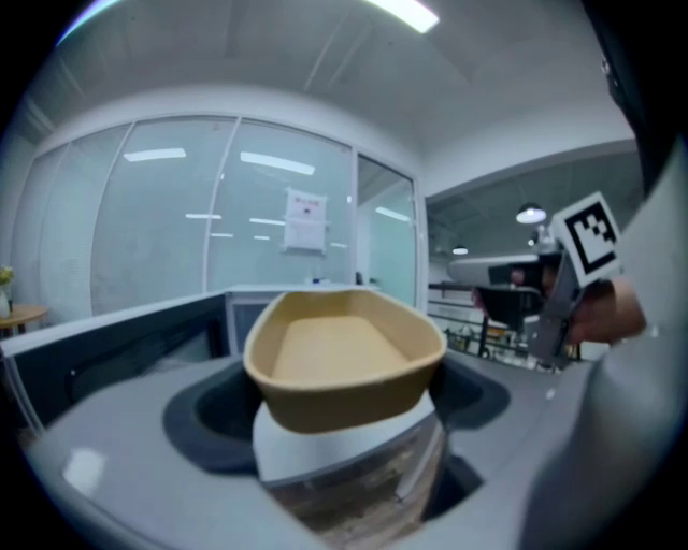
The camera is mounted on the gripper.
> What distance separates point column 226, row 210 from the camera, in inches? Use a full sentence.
The range from the camera to point column 226, row 210 is 35.2 in.
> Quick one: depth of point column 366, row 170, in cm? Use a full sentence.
From the lens, point column 366, row 170 is about 152.6 cm away.
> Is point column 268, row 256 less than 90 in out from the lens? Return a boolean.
True
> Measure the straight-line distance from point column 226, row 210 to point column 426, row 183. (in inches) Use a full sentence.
Point column 226, row 210 and point column 426, row 183 are 87.1 in apart.
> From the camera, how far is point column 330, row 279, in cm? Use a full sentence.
The z-distance from the camera to point column 330, row 279 is 126.4 cm.
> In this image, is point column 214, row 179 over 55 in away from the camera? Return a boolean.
False
